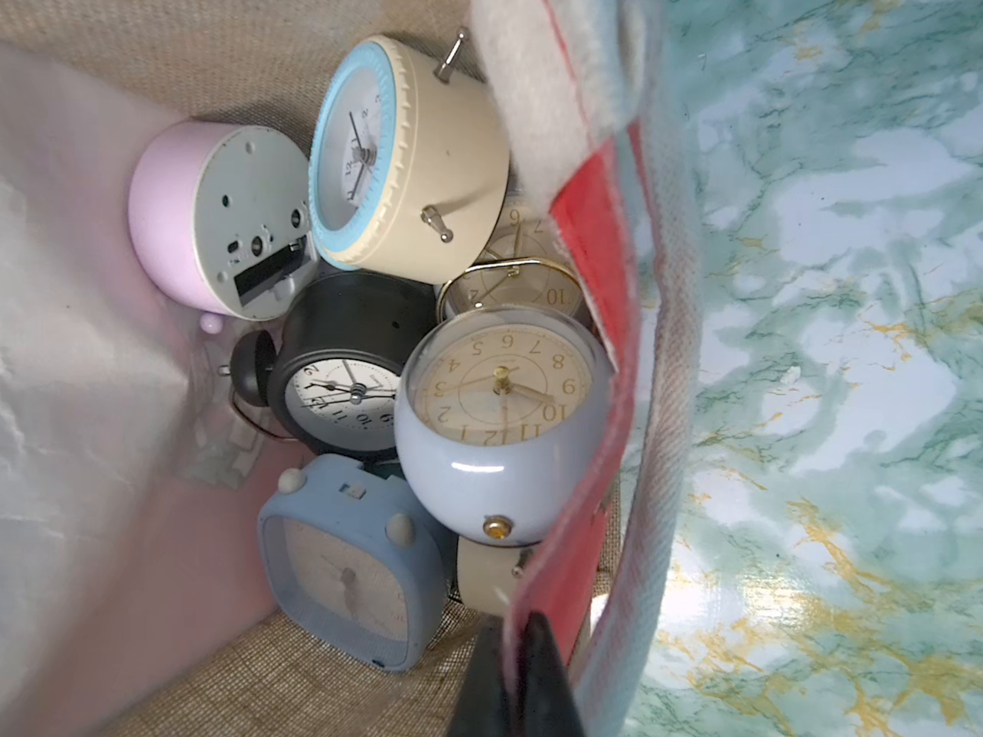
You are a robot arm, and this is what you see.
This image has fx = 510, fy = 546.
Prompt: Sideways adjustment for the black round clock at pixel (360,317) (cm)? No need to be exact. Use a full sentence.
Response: Measured left/right from the fingertips, the black round clock at pixel (360,317) sits 6 centimeters to the left.

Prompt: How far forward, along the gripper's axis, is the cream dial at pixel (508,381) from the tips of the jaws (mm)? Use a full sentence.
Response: In the gripper's forward direction, the gap from the tips to the cream dial at pixel (508,381) measures 105 millimeters.

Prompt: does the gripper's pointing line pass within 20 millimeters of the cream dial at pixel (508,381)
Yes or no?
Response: Yes

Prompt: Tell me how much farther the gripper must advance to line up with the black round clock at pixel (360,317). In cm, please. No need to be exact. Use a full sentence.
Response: Along the tool axis, the black round clock at pixel (360,317) sits beyond the tool tip by 15 centimeters.

